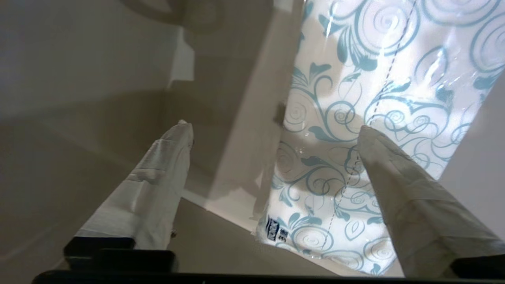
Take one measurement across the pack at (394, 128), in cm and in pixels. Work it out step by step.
Actual span: about 9.9 cm
Opposite edges: (287, 105), (459, 142)
Span in the image = sqrt((459 - 287)^2 + (142 - 105)^2) = 176 px
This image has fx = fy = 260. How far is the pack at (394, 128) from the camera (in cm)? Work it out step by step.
Depth = focal length * actual span / span in the image = 260 * 9.9 / 176 = 14.6 cm
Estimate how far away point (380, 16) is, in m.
0.13
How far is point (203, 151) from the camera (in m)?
0.26
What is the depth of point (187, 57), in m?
0.23
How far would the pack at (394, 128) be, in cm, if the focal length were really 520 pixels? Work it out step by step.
Depth = focal length * actual span / span in the image = 520 * 9.9 / 176 = 29.2 cm
